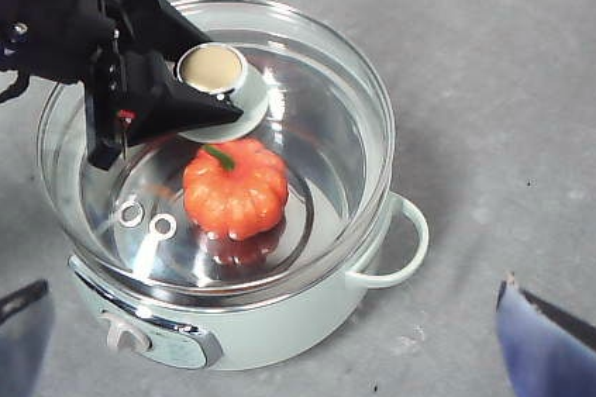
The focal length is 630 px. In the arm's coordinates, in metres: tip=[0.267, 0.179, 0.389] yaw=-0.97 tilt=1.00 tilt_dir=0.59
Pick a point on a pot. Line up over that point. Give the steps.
Pot: at (240, 325)
Going straight down, the gripper lands: below the picture
Gap right in the picture ≈ -0.016 m
Gap up in the picture ≈ 0.099 m
Picture right, in the arm's axes = (cos(yaw), sin(yaw)) = (cos(-0.97), sin(-0.97)) = (0.565, -0.825)
Picture up, in the arm's axes = (-sin(yaw), cos(yaw)) = (0.825, 0.565)
Move = gap right × picture right + gap up × picture up = -0.016 × (0.565, -0.825) + 0.099 × (0.825, 0.565) = (0.073, 0.069) m
Goal = tip + move = (0.267, 0.179) + (0.073, 0.069) = (0.340, 0.248) m
Length of the move = √(0.073² + 0.069²) = 0.100 m
Lined up before moving (within 0.02 m)? 0.100 ≥ 0.02, so no
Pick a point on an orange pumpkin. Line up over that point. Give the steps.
Orange pumpkin: at (234, 187)
Going straight down, the gripper lands: below the picture
Gap right in the picture ≈ -0.025 m
Gap up in the picture ≈ 0.205 m
Picture right, in the arm's axes = (cos(yaw), sin(yaw)) = (cos(-0.97), sin(-0.97)) = (0.565, -0.825)
Picture up, in the arm's axes = (-sin(yaw), cos(yaw)) = (0.825, 0.565)
Move = gap right × picture right + gap up × picture up = -0.025 × (0.565, -0.825) + 0.205 × (0.825, 0.565) = (0.155, 0.136) m
Goal = tip + move = (0.267, 0.179) + (0.155, 0.136) = (0.422, 0.315) m
Length of the move = √(0.155² + 0.136²) = 0.206 m
Lined up before moving (within 0.02 m)? 0.206 ≥ 0.02, so no
